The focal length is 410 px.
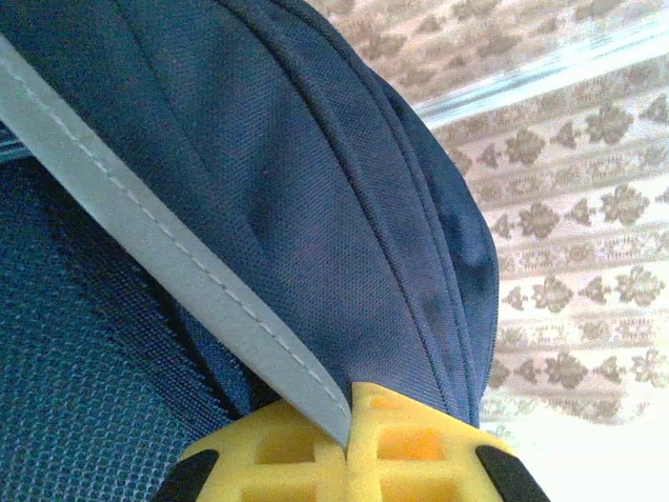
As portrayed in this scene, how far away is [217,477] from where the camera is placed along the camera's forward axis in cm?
5.7

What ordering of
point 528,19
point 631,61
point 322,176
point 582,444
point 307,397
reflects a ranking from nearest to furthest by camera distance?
point 307,397 < point 322,176 < point 528,19 < point 631,61 < point 582,444

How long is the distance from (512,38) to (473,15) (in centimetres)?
11.8

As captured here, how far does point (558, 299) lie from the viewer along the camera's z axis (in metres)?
0.751

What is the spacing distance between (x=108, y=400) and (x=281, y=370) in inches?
1.67

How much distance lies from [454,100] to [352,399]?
82.8cm

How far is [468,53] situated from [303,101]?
0.644m

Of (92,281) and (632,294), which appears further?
(632,294)

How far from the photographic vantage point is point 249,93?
3.67 inches

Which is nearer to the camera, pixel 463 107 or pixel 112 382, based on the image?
pixel 112 382

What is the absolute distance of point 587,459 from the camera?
2.422ft

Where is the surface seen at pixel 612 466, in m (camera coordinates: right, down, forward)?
(0.498, 0.386, 0.719)

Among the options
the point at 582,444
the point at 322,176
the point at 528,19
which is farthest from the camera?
the point at 582,444

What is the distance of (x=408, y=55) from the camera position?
616 millimetres

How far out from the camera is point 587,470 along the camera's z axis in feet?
2.425

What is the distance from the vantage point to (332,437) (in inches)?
2.57

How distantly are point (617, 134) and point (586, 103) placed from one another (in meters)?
0.076

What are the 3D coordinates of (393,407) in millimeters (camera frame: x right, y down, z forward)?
(11, 29, 76)

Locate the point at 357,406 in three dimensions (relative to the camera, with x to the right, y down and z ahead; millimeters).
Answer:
(4, 29, 76)

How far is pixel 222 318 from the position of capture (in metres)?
0.063

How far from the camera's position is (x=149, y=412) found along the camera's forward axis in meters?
0.083

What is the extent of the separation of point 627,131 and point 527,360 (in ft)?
1.458

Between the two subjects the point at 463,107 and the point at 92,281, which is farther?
the point at 463,107
